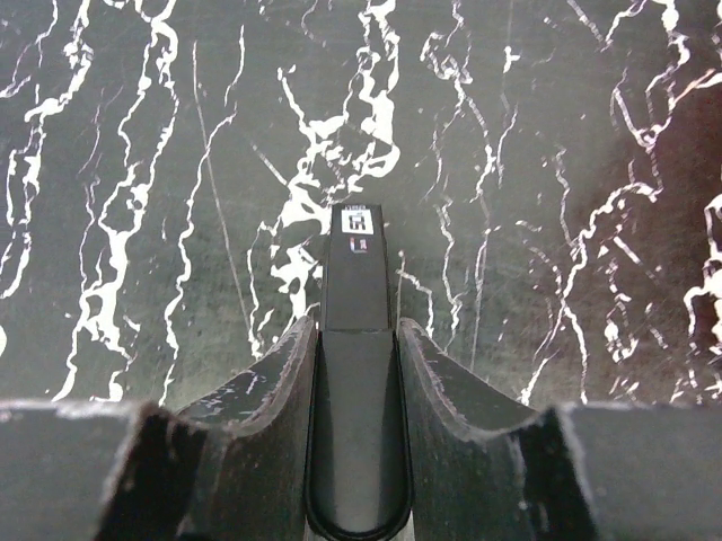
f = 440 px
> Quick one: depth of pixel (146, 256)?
The camera is 236 mm from pixel (146, 256).
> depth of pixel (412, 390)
That's 89 mm.
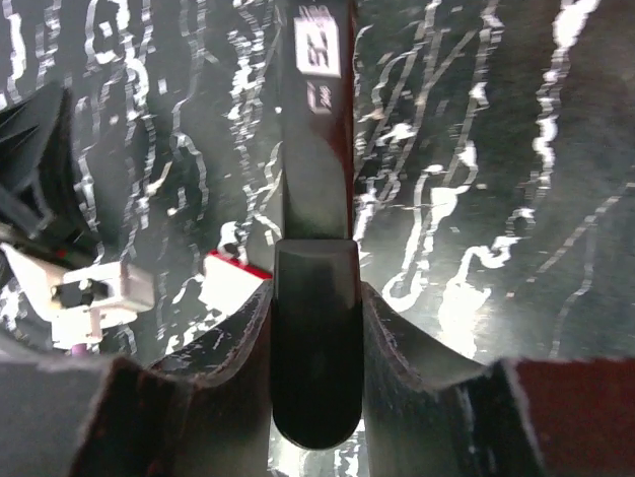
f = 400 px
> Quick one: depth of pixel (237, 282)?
The camera is 296 mm from pixel (237, 282).
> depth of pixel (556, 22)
That's 195 mm.
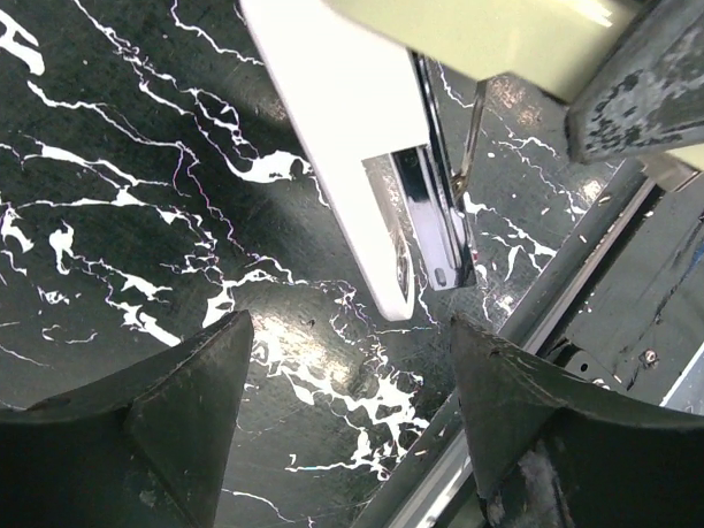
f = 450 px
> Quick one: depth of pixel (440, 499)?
The camera is 302 mm from pixel (440, 499).
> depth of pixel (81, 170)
That's 202 mm.
